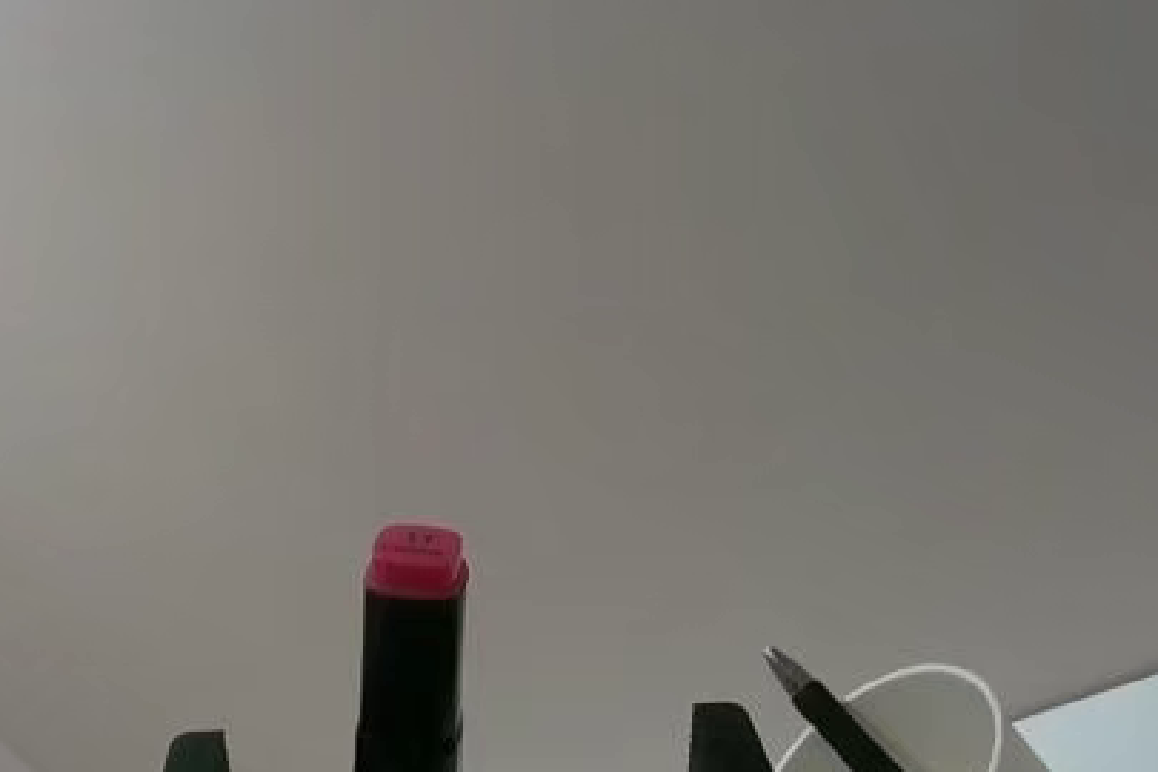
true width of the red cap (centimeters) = 1.3
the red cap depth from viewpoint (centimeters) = 15.6
